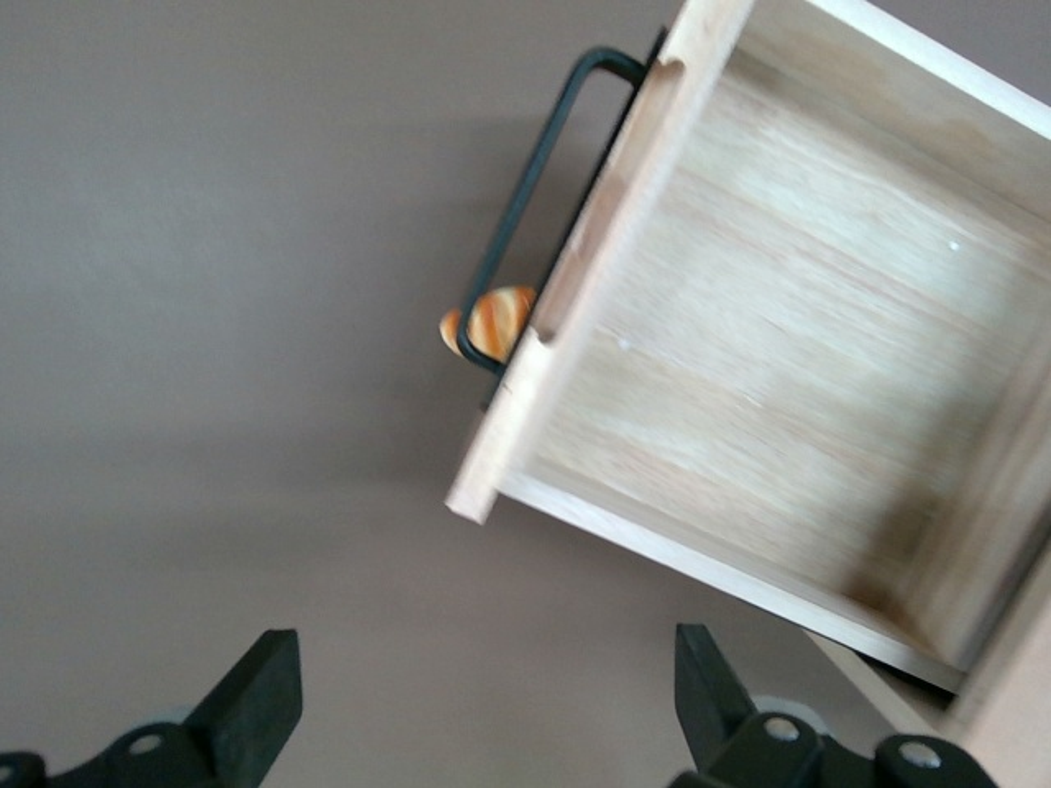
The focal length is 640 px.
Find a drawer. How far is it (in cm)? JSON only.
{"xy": [789, 343], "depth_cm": 38.8}
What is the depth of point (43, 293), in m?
0.547
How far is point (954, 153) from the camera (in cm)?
36.2
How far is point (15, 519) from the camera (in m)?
0.576
